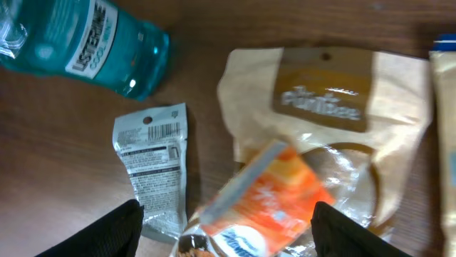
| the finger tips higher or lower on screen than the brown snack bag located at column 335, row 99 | lower |
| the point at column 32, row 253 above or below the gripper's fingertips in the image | below |
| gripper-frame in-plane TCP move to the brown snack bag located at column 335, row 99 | 78 mm right; 21 mm up |
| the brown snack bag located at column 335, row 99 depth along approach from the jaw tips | 87 mm |
